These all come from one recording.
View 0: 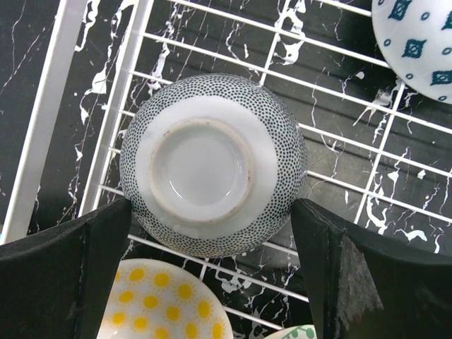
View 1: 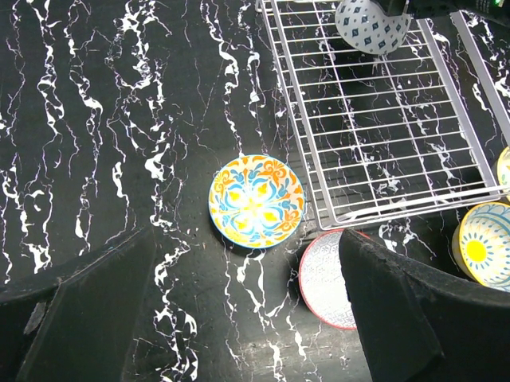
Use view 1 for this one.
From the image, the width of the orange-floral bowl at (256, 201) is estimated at 12 cm.
